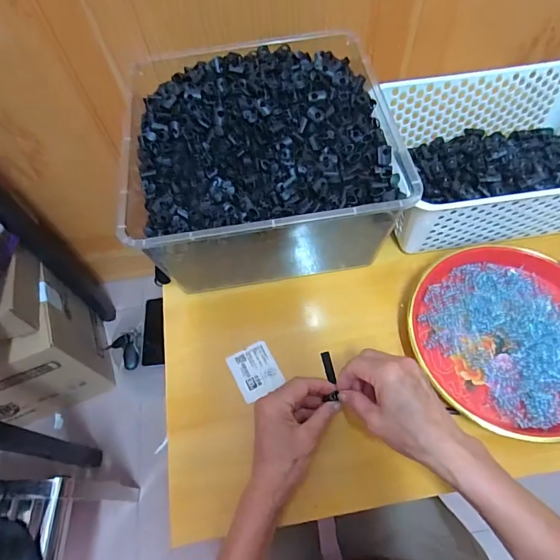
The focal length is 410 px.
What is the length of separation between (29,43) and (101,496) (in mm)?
849

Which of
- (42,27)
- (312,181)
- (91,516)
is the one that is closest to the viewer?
(312,181)

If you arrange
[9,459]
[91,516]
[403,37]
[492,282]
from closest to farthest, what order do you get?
[492,282] → [403,37] → [91,516] → [9,459]

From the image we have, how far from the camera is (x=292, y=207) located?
426 mm

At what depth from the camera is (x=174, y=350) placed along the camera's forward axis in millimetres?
486

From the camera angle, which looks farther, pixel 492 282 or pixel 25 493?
pixel 25 493

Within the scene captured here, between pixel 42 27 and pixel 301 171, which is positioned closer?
pixel 301 171

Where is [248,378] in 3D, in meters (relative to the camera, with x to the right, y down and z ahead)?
(-0.035, 0.111, 0.464)

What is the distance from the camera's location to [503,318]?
1.527 ft

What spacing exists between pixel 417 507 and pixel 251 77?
531 mm

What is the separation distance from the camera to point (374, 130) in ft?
1.495

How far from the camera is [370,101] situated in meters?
0.471

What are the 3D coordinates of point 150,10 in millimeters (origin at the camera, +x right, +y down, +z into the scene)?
(-177, -368, 564)

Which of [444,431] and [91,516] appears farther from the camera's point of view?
[91,516]

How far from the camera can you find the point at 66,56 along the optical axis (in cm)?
59.8

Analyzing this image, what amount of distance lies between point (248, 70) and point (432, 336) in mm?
391

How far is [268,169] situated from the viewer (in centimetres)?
48.6

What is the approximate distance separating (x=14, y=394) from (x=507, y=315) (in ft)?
2.983

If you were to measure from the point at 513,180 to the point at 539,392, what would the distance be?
0.267 m

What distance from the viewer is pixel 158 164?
1.528ft

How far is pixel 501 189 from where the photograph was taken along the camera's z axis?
0.525 meters

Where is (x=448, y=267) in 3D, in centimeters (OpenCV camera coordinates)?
(20.7, -1.5, 50.6)

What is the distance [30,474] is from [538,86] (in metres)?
1.244
